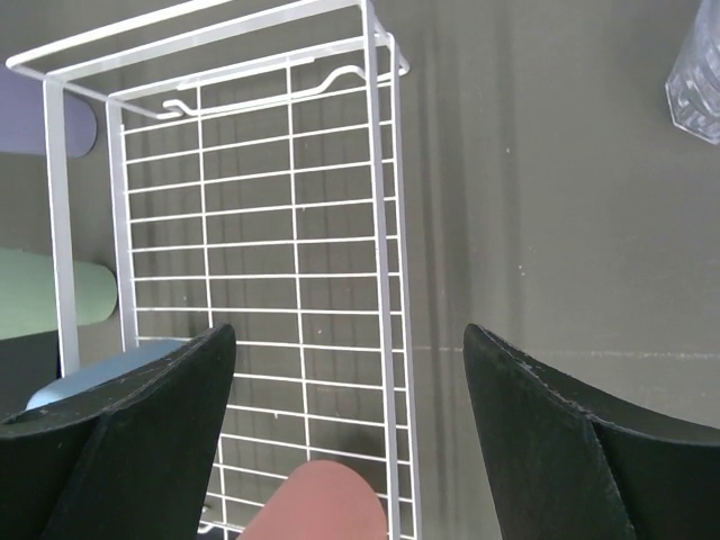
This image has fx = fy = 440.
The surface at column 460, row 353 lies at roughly 33 centimeters from the camera.
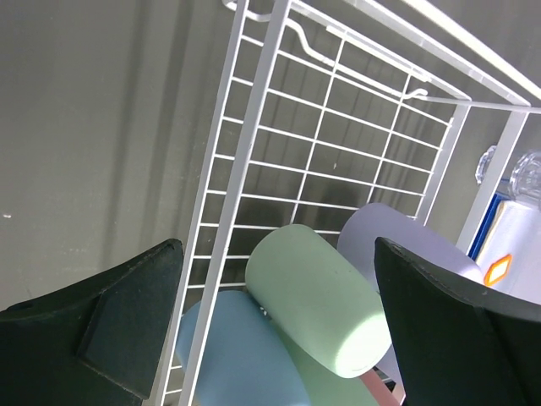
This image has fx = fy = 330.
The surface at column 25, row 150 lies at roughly 21 centimeters from the camera.
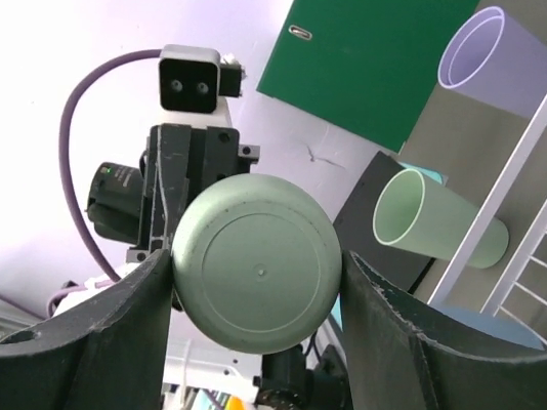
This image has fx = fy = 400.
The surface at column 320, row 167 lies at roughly 83 centimeters from the camera.
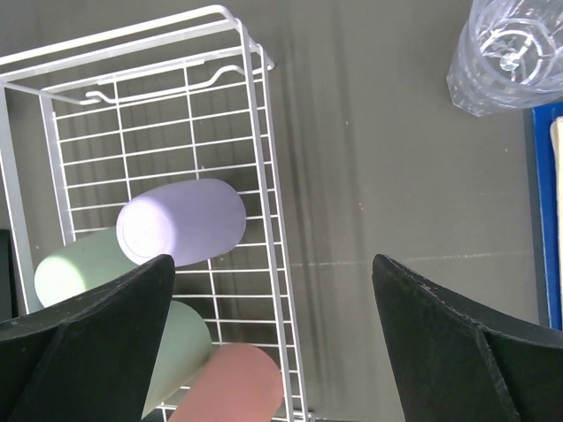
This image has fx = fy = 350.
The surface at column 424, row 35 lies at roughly 33 centimeters from the camera.
